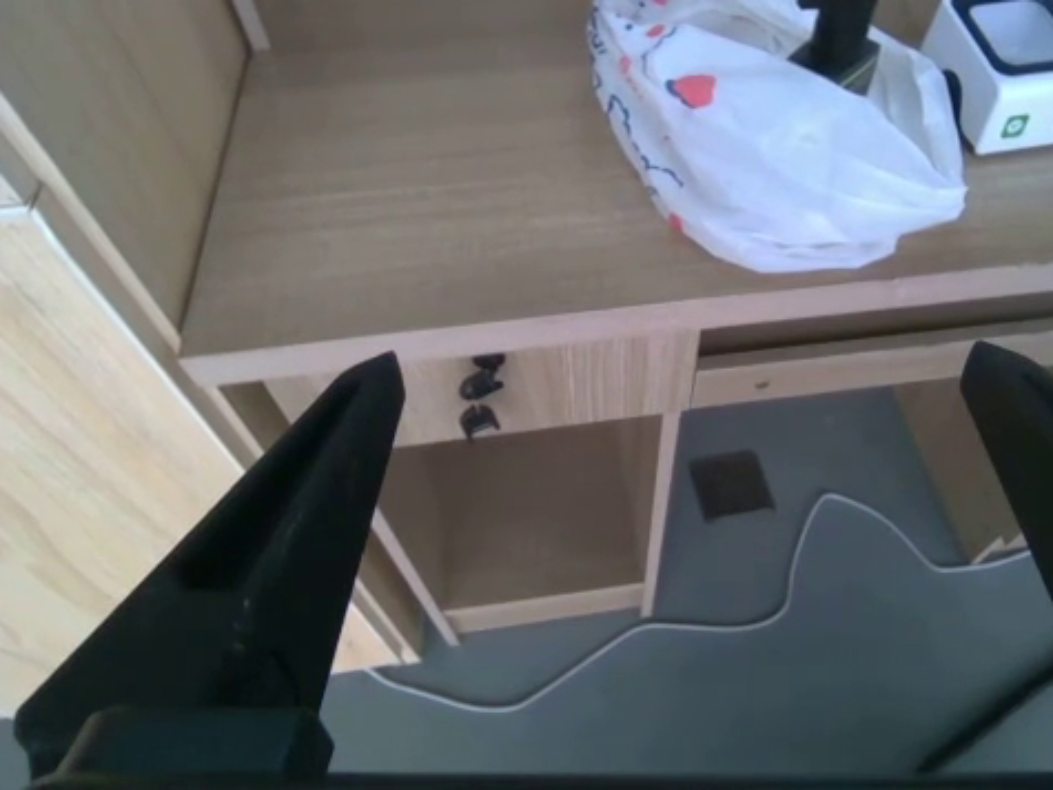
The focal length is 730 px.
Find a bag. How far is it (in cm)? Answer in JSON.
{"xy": [792, 125], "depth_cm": 40.4}
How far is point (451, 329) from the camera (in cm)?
43.7
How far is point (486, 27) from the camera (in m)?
0.636
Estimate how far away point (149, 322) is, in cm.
41.7
